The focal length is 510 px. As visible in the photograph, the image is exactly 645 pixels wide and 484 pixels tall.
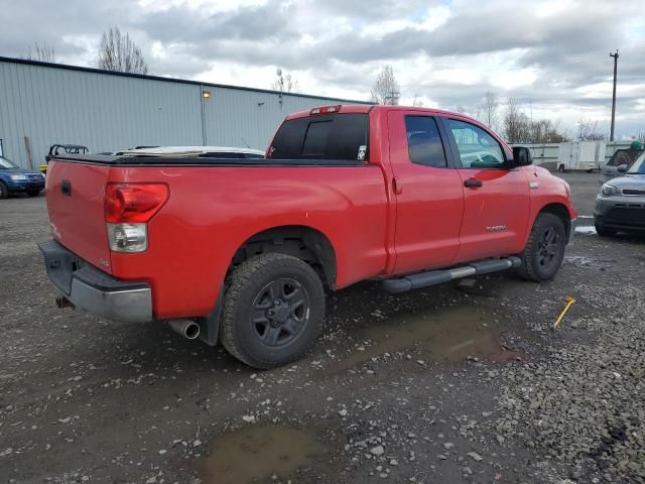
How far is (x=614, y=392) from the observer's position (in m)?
3.37

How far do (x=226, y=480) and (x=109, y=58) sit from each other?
47.0 metres

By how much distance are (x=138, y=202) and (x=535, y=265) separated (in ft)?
15.2

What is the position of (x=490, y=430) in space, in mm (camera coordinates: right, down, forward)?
(979, 1096, 2969)

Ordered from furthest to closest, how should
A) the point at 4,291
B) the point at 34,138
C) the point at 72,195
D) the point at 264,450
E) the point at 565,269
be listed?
1. the point at 34,138
2. the point at 565,269
3. the point at 4,291
4. the point at 72,195
5. the point at 264,450

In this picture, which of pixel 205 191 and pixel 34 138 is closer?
pixel 205 191

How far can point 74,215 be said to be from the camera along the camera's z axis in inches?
136

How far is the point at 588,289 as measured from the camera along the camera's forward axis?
229 inches

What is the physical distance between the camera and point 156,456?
2729mm

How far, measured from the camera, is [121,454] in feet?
9.02

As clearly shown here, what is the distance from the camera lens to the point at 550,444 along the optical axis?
9.23ft

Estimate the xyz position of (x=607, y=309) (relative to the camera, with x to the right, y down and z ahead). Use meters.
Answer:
(2.86, 0.67, 5.12)

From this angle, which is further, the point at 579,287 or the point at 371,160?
the point at 579,287

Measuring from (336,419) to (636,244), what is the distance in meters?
7.75

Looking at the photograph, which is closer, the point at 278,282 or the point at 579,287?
the point at 278,282

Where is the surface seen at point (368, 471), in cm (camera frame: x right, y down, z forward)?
(23, 117, 260)

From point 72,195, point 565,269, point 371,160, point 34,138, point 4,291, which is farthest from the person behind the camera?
point 34,138

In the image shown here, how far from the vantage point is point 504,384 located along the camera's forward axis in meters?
3.52

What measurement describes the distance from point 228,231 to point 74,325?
7.57ft

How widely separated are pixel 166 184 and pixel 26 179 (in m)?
17.6

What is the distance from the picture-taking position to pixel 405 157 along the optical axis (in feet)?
14.3

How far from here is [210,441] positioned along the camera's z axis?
2.87 m

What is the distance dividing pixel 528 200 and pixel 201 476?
14.6ft
